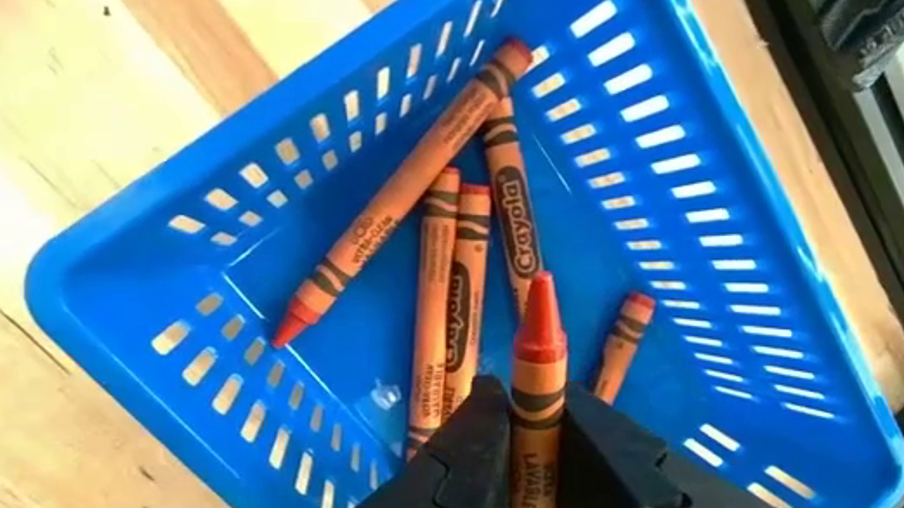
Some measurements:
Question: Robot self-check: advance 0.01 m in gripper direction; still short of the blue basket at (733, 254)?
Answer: Yep.

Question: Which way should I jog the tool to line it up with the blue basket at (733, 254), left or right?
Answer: Right.

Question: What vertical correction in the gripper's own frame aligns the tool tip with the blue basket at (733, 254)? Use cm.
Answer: 2.1 cm up.

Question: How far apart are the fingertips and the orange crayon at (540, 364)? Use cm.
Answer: 2.6 cm.

